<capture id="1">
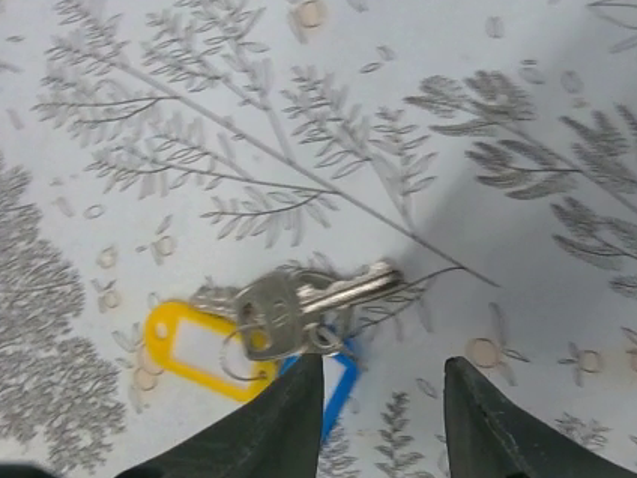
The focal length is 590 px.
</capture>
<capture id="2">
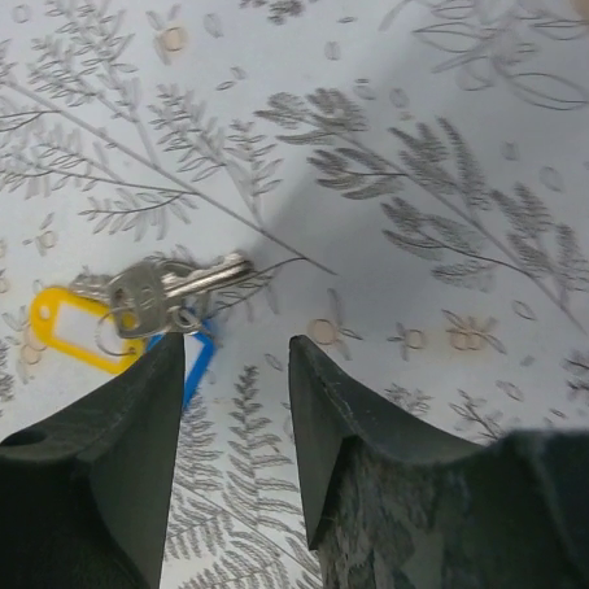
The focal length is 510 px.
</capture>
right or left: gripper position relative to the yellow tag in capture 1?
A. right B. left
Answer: A
